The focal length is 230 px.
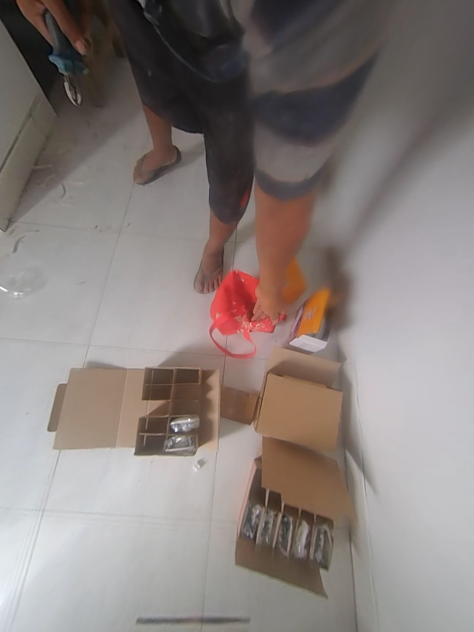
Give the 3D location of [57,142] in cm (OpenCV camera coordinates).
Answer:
(-85.7, -82.5, 110.2)

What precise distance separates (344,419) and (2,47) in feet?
6.122

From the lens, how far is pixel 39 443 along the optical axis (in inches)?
30.10

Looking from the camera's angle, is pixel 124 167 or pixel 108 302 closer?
pixel 108 302

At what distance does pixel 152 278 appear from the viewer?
0.952 m

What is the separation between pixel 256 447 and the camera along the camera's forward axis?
2.534 feet

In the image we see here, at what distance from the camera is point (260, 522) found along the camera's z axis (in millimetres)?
649

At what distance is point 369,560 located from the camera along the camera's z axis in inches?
24.28

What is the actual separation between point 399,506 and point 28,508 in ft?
3.324

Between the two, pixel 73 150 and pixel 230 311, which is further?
pixel 73 150

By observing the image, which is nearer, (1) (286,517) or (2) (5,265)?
(1) (286,517)

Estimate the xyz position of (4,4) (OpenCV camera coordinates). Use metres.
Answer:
(-0.846, -1.131, 0.841)

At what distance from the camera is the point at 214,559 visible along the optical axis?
67.5 cm

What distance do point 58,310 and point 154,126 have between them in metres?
0.765

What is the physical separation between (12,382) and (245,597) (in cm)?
100.4

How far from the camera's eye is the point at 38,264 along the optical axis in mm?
917

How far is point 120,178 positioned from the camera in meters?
1.066

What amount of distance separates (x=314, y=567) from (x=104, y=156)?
5.672 ft

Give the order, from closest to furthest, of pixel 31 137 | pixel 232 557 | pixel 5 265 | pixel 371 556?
pixel 371 556, pixel 232 557, pixel 5 265, pixel 31 137

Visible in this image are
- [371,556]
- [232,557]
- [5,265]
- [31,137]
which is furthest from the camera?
[31,137]

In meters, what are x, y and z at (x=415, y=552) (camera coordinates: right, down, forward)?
(0.380, 0.501, 0.491)

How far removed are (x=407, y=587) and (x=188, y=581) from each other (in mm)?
553

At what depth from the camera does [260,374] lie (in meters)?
0.857
